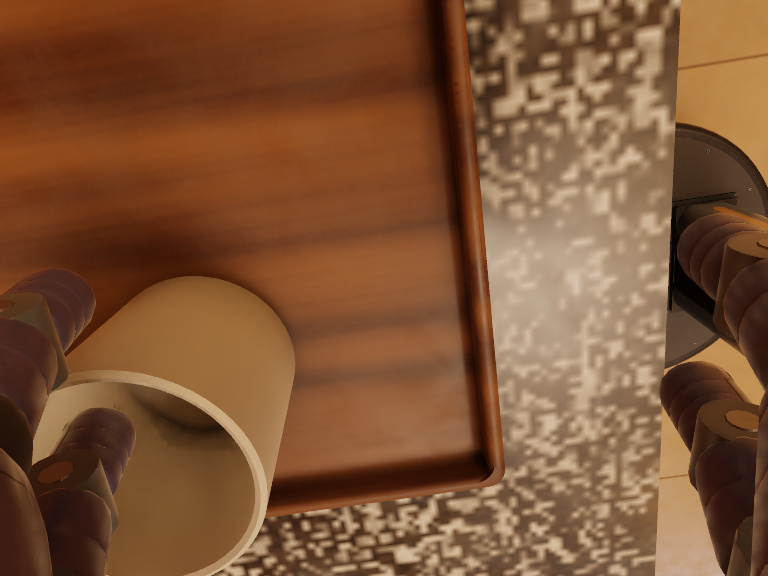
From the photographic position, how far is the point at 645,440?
295 mm

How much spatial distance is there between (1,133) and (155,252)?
7.5 cm

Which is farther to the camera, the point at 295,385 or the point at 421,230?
the point at 295,385

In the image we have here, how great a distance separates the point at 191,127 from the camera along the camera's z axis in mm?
222

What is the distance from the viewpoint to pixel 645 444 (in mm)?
296

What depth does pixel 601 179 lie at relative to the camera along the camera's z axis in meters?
0.24

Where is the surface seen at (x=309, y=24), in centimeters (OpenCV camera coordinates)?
(-2.9, -10.2, 20.9)

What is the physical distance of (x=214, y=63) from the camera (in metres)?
0.21

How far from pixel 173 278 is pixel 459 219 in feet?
0.42

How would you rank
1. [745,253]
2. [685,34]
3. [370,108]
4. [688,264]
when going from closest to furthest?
[745,253], [688,264], [370,108], [685,34]

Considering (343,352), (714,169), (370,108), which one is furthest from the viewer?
(714,169)

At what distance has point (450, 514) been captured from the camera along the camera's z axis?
31.1 cm

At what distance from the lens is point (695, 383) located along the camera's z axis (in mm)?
147

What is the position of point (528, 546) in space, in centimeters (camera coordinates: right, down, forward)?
(8.6, 15.5, 32.2)

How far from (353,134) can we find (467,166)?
0.163 feet

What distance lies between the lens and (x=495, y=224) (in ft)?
0.81

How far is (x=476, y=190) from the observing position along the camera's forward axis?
0.22 m

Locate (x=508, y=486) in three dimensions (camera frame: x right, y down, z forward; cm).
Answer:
(7.0, 11.2, 30.5)

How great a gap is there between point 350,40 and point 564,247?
0.433 ft

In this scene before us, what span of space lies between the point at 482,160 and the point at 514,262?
0.05 m

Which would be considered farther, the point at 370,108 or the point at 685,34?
the point at 685,34

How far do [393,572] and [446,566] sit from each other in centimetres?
3.2

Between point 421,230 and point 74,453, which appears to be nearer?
point 74,453
